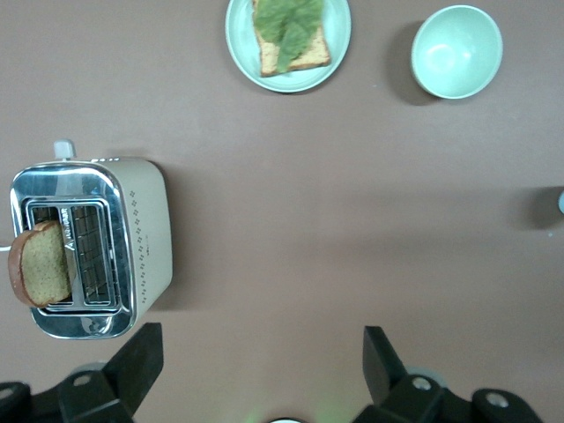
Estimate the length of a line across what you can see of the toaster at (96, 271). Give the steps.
Actual size: about 24.5 cm
Endpoints: (83, 161), (105, 338)
Size in the image = sqrt((105 - 83)^2 + (338 - 161)^2) = 178 px
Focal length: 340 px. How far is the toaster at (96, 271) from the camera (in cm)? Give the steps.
Depth = focal length * actual size / size in the image = 340 * 24.5 / 178 = 46.8 cm
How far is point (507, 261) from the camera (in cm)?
63.4
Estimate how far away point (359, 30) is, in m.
0.564
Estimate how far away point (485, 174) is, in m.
0.605
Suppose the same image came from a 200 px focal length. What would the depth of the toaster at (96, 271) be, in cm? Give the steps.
Depth = focal length * actual size / size in the image = 200 * 24.5 / 178 = 27.5 cm
